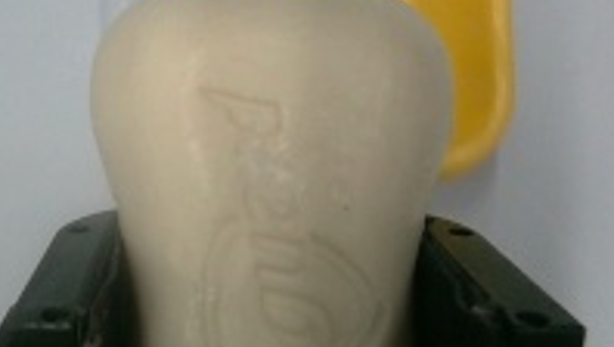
<question>What's the camera's distance to the spot at pixel [544, 54]?</question>
<answer>233 mm</answer>
<question>Estimate how far from the lens the spot at pixel [609, 75] is.</question>
<answer>238 mm</answer>
<question>For this image, is the camera closer to the spot at pixel [454, 190] or not, when compared with the spot at pixel [389, 252]? Return a boolean.</question>
<answer>false</answer>
<question>Where along the depth axis is the spot at pixel [66, 57], counting from the camera?</question>
<answer>196 mm</answer>
